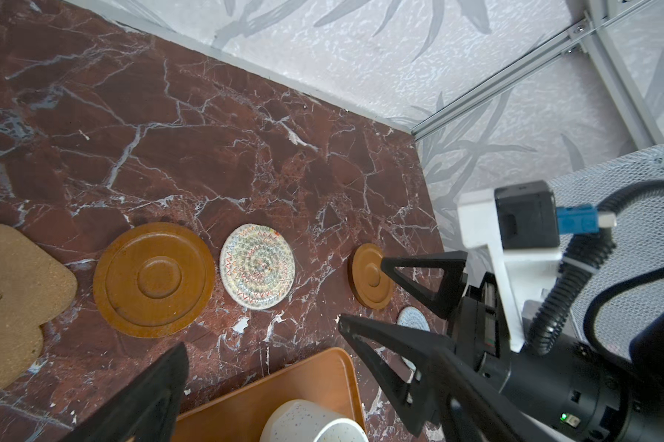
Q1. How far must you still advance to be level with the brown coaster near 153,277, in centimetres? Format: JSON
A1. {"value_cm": 14.7}

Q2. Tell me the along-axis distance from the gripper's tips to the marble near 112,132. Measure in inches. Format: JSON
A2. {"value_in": 9.0}

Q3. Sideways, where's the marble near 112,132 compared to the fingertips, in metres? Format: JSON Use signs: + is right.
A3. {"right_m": -0.213}

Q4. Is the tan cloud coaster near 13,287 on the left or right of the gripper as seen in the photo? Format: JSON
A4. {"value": "left"}

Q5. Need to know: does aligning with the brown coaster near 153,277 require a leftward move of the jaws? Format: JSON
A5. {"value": true}

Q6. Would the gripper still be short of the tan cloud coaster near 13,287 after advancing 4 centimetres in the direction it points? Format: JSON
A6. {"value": true}

